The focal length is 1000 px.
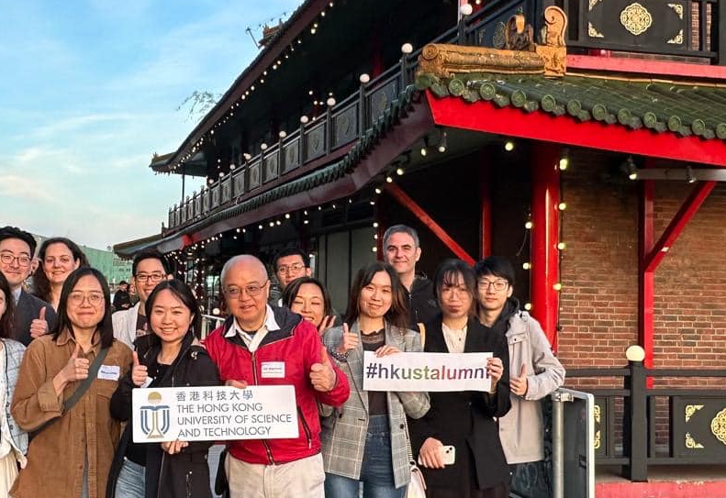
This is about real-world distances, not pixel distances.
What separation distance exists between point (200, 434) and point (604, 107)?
5553mm

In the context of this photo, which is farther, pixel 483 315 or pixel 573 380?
pixel 573 380

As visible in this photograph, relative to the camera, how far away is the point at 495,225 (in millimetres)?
12455

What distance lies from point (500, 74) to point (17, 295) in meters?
5.26

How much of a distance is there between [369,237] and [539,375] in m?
10.9

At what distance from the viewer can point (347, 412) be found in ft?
16.4

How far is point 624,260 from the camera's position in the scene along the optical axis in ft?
36.4

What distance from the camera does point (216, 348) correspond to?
471 cm

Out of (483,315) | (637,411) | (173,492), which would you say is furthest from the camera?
(637,411)

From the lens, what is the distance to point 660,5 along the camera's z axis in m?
10.6

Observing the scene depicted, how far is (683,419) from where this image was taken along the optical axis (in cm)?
920

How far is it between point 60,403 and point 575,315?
743 cm

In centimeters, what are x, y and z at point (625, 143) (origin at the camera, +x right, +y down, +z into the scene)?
(223, -92, 888)

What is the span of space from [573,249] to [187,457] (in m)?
7.14

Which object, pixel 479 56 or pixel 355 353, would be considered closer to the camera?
pixel 355 353

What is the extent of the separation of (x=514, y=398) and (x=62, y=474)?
2491 millimetres

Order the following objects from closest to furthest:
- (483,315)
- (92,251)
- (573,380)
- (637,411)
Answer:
(483,315) < (637,411) < (573,380) < (92,251)

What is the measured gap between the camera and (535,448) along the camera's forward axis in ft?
18.7

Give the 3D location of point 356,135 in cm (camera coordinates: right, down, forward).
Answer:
(-10, -158, 1388)

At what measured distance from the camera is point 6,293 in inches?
176

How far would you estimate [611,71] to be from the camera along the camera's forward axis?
10.4 metres

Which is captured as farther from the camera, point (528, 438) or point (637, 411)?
point (637, 411)

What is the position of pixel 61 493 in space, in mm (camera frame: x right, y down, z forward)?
(-1372, 1113, 4484)
